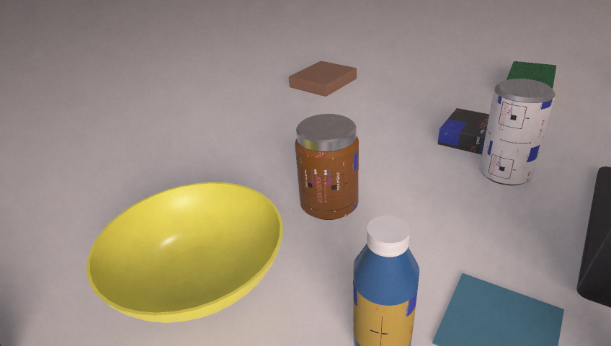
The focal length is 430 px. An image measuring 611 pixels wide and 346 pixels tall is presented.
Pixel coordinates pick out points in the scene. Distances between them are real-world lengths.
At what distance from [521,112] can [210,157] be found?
43.2 centimetres

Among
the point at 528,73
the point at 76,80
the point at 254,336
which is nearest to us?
the point at 254,336

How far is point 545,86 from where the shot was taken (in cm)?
50.6

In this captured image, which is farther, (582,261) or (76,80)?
(76,80)

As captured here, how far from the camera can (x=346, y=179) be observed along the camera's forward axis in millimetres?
484

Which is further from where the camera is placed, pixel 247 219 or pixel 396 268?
pixel 247 219

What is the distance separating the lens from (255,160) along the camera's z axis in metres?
0.644

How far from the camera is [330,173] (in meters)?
0.472

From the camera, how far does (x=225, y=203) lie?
19.89 inches

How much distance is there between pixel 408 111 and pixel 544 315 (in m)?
0.437

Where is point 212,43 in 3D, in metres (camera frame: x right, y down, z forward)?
(-0.256, -0.358, 1.178)

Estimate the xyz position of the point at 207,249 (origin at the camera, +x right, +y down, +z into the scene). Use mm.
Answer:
(-110, 86, 481)

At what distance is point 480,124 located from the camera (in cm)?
63.5

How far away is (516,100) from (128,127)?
625 millimetres

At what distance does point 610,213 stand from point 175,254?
0.489 meters

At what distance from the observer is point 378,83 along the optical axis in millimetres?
865

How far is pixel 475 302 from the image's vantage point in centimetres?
40.0
